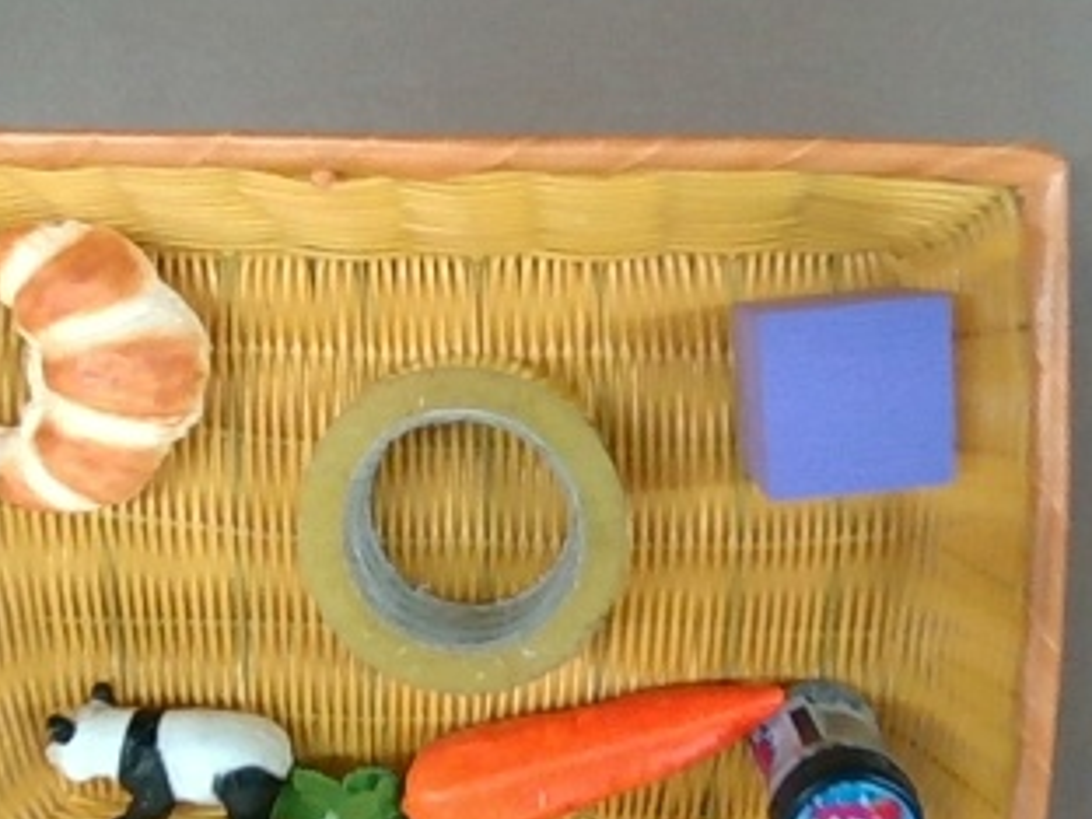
> A slot cut to match the width of the basket at (582, 264) is used for the tape. Is the slot too wide or too narrow for it?
A) too narrow
B) too wide
B
> If someone wrote a plus sign in front of their answer for the length of the tape minus the length of the basket at (582, 264), did they err?
A) no
B) yes
B
